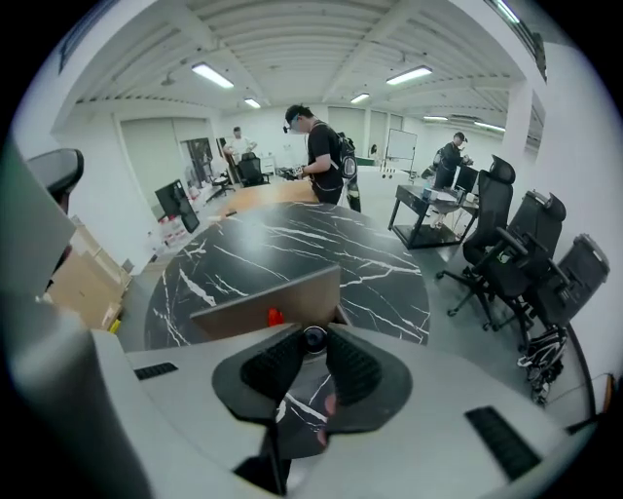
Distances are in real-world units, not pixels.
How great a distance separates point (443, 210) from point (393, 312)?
165.7 centimetres

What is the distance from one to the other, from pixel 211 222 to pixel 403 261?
4.748ft

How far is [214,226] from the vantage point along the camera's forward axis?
1.881ft

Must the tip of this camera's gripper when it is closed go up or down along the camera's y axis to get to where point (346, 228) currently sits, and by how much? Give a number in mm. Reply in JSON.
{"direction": "up", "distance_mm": 134}

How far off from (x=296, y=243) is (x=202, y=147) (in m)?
6.039

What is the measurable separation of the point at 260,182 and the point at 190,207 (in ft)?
5.489

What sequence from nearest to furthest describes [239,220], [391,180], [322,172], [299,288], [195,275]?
[299,288], [195,275], [239,220], [322,172], [391,180]

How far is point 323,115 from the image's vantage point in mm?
4483

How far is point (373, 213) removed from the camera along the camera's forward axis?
2833 mm

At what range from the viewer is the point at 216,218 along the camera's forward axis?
1.189 meters

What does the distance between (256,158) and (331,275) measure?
382.7 cm

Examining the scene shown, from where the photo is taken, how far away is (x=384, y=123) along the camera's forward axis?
183.95 inches

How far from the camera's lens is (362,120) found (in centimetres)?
467.8

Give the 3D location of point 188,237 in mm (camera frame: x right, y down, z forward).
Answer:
(-2537, -280, 2387)

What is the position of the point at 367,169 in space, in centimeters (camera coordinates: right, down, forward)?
(134.7, -215.0, 344.1)

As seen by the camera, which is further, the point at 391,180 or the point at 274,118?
the point at 274,118

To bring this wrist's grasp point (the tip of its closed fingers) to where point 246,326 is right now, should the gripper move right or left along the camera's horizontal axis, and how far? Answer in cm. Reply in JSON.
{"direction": "left", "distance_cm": 7.0}

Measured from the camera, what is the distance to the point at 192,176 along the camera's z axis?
3452 mm

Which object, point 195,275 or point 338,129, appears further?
point 338,129

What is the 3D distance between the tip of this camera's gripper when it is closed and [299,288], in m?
0.045

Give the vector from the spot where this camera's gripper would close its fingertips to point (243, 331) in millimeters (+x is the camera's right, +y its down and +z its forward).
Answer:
(-76, 40, 42)

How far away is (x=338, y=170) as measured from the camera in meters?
1.233

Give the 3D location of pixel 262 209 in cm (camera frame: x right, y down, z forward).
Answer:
(-25.5, -20.2, 66.4)

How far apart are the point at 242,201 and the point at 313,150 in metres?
0.915

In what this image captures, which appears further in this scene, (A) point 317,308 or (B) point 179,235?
(B) point 179,235

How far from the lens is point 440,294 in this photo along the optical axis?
3.464 ft

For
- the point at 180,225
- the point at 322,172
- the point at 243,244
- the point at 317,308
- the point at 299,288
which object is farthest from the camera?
the point at 180,225
